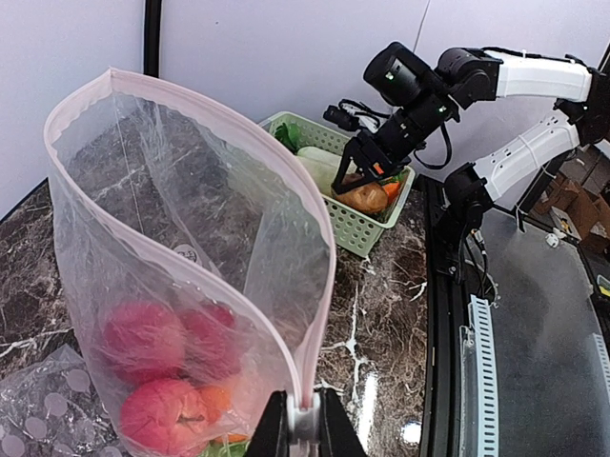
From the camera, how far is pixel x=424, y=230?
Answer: 59.6 cm.
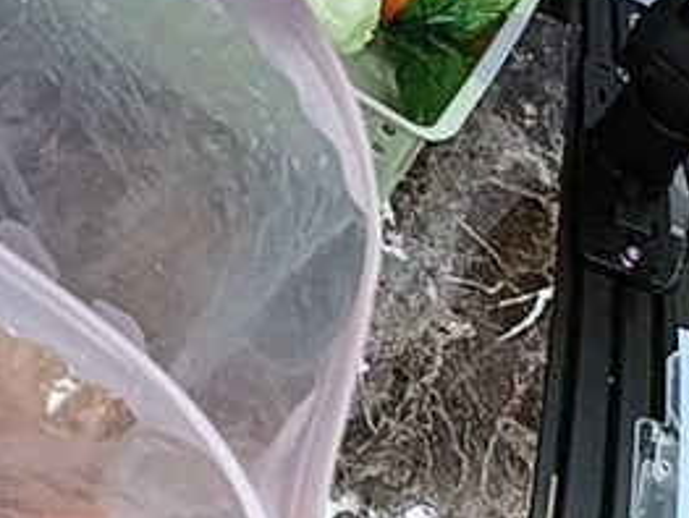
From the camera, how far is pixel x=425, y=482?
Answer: 42.6 cm.
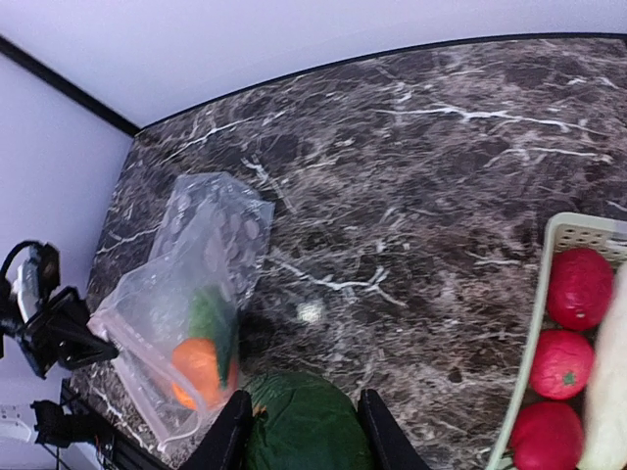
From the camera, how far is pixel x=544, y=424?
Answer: 18.7 cm.
